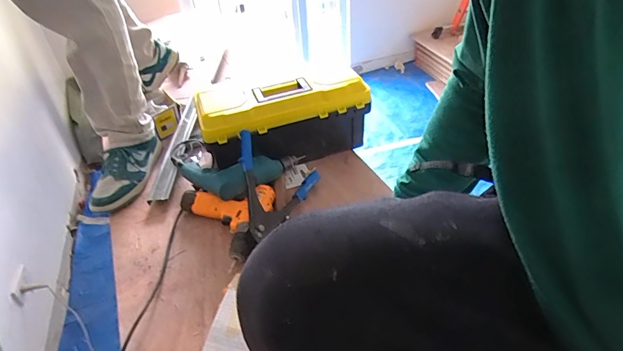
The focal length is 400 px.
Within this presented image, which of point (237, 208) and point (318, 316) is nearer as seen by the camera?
point (318, 316)

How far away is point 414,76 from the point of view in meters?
2.720

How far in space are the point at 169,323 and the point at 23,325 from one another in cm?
88.5

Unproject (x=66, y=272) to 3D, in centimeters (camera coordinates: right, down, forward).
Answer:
(-100.0, 39.6, 161.0)

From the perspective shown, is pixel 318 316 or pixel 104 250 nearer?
pixel 318 316

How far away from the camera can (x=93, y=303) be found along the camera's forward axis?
152.2cm

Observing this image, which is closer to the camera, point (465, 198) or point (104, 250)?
point (465, 198)

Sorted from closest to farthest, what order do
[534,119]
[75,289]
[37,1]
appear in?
[534,119] → [37,1] → [75,289]

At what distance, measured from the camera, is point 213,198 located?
85.7cm

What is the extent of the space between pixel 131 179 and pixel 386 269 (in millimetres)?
813

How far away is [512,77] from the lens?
0.262 metres

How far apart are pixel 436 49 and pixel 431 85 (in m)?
0.254

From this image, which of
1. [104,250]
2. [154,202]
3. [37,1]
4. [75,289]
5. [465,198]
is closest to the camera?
[465,198]

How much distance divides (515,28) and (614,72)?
2.83 inches

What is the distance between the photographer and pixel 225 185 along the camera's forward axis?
2.726ft

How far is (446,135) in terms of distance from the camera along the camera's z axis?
1.628 ft

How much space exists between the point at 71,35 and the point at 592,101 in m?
0.835

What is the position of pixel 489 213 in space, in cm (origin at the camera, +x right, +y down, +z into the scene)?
(15.3, 3.2, 35.1)

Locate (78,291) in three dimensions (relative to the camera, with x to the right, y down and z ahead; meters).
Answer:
(-0.917, 0.458, 1.557)

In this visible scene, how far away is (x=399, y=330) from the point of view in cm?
27.3

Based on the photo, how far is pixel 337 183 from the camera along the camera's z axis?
0.933m

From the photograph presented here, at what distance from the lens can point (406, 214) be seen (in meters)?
0.327

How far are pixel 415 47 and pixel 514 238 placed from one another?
2654 mm
